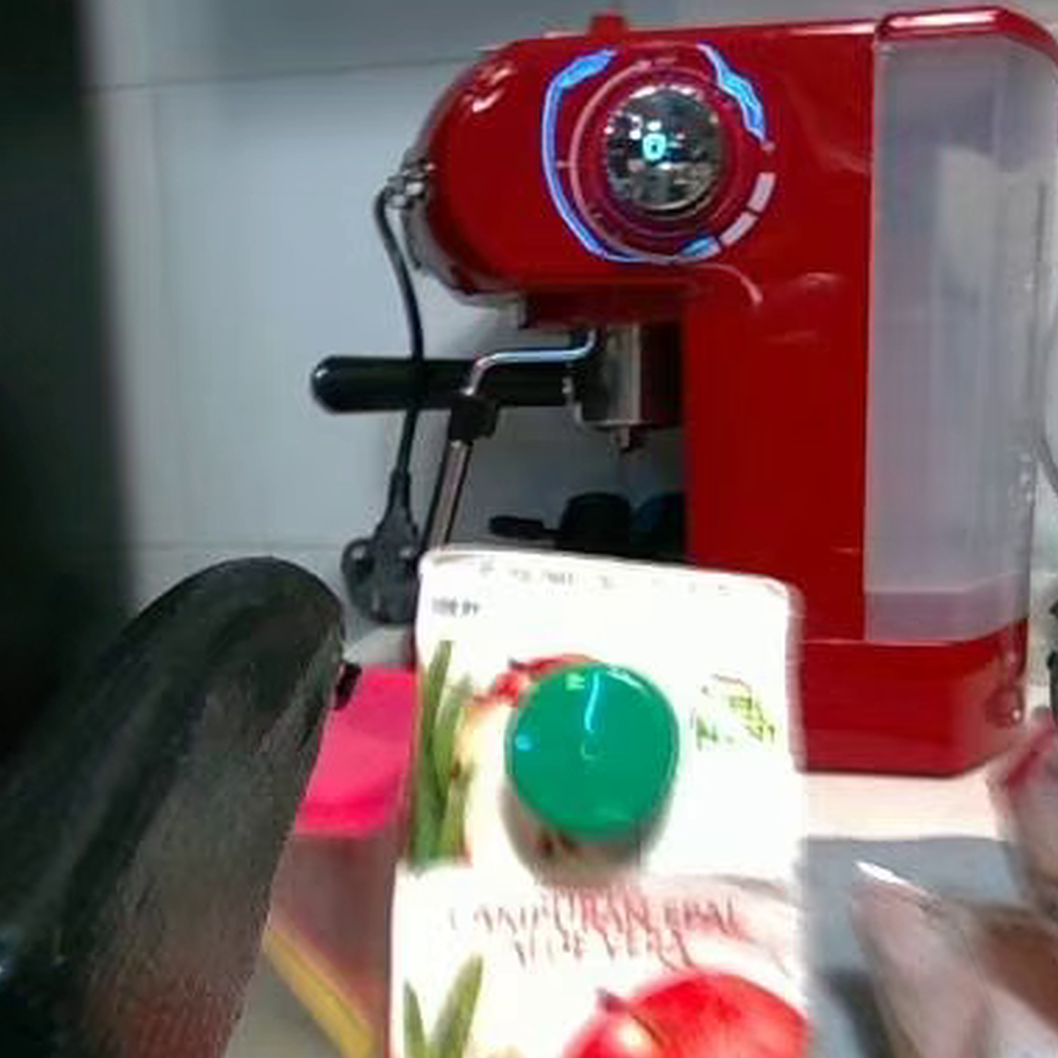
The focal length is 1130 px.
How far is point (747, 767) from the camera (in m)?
0.192
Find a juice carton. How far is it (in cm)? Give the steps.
Position in the image: (594, 906)
Edges: (396, 872), (797, 872)
Apparent span = 797 - 396 = 401 px
Physical span ~ 6.7 cm
Depth = focal length * physical span / apparent span = 1130 * 6.7 / 401 = 18.9 cm
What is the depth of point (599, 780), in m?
0.181
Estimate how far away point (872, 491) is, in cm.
41.6
